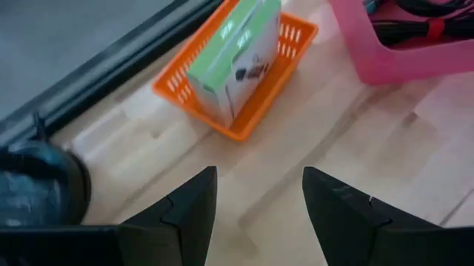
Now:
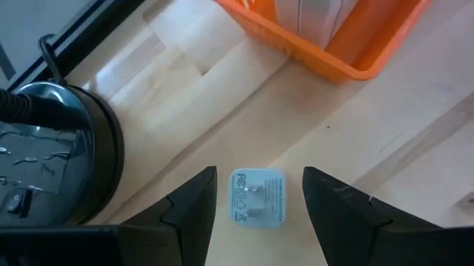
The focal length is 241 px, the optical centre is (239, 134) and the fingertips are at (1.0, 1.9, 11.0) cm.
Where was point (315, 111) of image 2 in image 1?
[228, 160]
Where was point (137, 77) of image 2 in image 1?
[107, 140]
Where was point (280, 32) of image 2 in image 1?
[200, 116]
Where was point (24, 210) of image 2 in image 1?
out of view
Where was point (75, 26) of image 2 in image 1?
[65, 104]
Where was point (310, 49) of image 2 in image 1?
[213, 123]
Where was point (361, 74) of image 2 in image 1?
[238, 136]
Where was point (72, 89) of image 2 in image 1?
[54, 147]
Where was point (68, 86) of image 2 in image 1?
[51, 146]
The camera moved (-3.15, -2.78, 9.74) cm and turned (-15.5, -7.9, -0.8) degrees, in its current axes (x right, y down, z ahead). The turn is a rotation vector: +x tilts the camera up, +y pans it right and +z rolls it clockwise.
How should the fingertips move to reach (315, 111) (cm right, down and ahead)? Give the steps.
Same point in image 1: (228, 160)
Lens distortion: small
Corrected for the turn = (228, 160) rotated by (15.5, 7.9, 0.8) degrees = (262, 94)
Shift in x = 262 - 315 = -53 px
Pixels from centre = 262 - 239 = 23 px
Depth = (focal length · move right - pixels from centre · move ahead) / shift = (241 · (-3.15) - 23 · 9.74) / (-53) = (-759.15 - 224.02) / (-53) = -983.17 / (-53) = 18.6 cm
Right of the camera = (x - centre x) · depth / focal length = (315 - 239) · 18.6 / 241 = 5.9 cm
Down from the camera = (y - centre y) · depth / focal length = (111 - 134) · 18.6 / 241 = -1.8 cm
From the fingertips = (right, down, depth) - fingertips = (5.9, -1.8, 18.6) - (1.0, 1.9, 11.0) = (4.9, -3.7, 7.6) cm
Between the fingers? no
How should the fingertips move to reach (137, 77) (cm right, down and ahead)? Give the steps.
Same point in image 1: (107, 140)
Lens distortion: small
Corrected for the turn = (107, 140) rotated by (15.5, 7.9, 0.8) degrees = (145, 74)
Shift in x = 145 - 137 = 8 px, too small to triangulate
Depth ≈ 22.4 cm
Right of the camera = (x - centre x) · depth / focal length = (137 - 239) · 22.4 / 241 = -9.5 cm
Down from the camera = (y - centre y) · depth / focal length = (77 - 134) · 22.4 / 241 = -5.3 cm
From the fingertips = (right, down, depth) - fingertips = (-9.5, -5.3, 22.4) - (1.0, 1.9, 11.0) = (-10.5, -7.2, 11.4) cm
Between the fingers? no
